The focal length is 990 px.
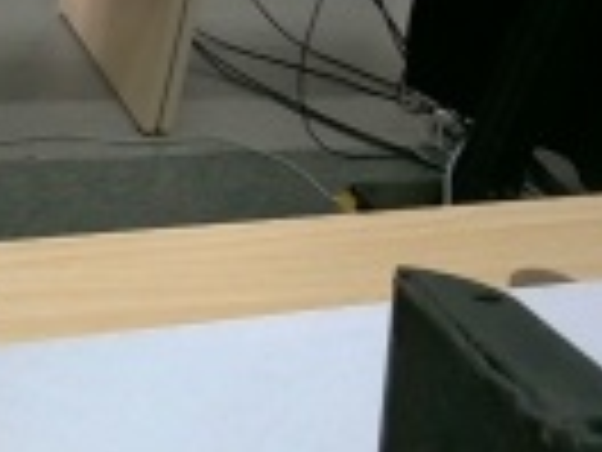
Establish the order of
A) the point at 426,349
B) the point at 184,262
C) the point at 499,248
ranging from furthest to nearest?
the point at 499,248 → the point at 184,262 → the point at 426,349

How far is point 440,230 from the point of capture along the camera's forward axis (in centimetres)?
57.6

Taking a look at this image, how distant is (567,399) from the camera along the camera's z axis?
3.22 inches

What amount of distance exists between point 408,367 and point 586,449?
0.094 ft

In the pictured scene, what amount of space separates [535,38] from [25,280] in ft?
4.307

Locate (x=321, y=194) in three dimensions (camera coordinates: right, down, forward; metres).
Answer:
(0.031, -0.058, 1.892)

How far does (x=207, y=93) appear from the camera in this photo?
83.29 inches

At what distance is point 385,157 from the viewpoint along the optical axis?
2088 mm

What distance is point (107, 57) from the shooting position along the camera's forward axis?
6.738 ft

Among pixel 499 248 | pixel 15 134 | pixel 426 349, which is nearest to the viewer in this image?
pixel 426 349

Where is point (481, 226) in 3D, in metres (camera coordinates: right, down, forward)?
(0.098, 0.001, 0.591)

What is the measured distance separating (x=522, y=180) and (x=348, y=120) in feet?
1.571

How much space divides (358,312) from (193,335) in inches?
3.22

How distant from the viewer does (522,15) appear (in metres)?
1.646

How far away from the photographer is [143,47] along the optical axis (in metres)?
1.883

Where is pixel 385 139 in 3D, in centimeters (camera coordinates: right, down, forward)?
(16.5, -17.9, 215.2)

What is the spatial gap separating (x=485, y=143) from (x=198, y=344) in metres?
1.397

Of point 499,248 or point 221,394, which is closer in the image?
point 221,394

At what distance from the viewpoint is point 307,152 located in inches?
79.45

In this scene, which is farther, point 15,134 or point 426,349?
point 15,134

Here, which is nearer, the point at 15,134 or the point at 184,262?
the point at 184,262

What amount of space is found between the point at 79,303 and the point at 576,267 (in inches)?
11.21

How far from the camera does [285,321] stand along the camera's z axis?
431mm
